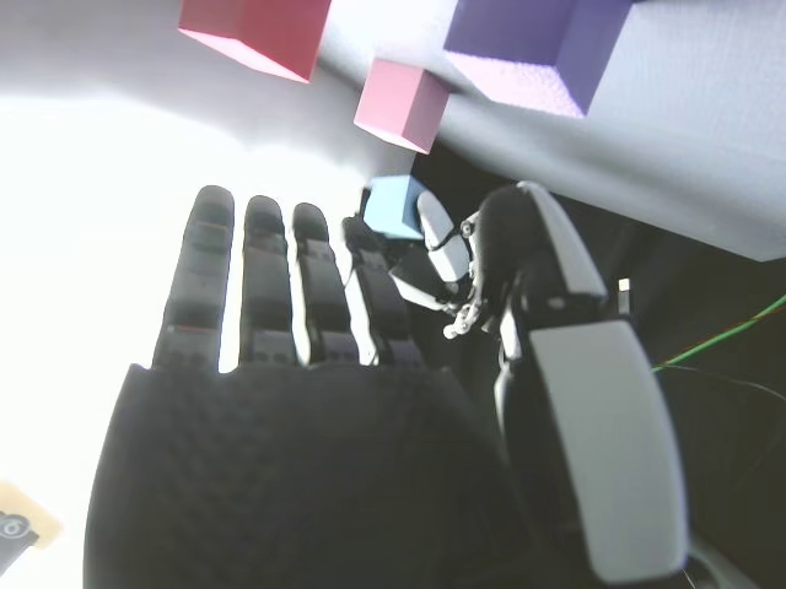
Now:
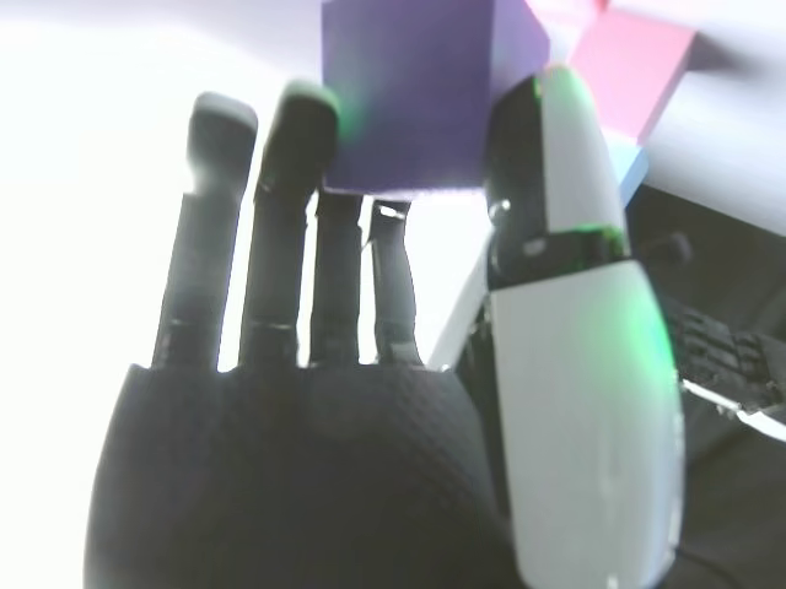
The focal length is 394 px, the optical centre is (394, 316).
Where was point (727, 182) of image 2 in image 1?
[533, 166]
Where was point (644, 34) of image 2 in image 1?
[397, 75]
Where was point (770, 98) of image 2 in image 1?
[489, 106]
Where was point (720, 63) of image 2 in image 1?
[451, 87]
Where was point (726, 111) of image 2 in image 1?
[482, 115]
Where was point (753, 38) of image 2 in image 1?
[449, 74]
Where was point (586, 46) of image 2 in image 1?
[369, 84]
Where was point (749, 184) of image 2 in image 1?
[543, 165]
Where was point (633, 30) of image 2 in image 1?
[391, 73]
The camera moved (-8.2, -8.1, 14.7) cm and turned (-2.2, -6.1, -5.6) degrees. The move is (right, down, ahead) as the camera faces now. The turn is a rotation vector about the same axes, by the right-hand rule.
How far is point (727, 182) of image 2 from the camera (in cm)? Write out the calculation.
Same point in image 1: (533, 166)
Lens distortion: too large to triangulate
Estimated depth ≈ 44.3 cm
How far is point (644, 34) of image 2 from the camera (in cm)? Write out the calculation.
Same point in image 1: (397, 75)
Lens distortion: too large to triangulate
Estimated depth ≈ 22.2 cm
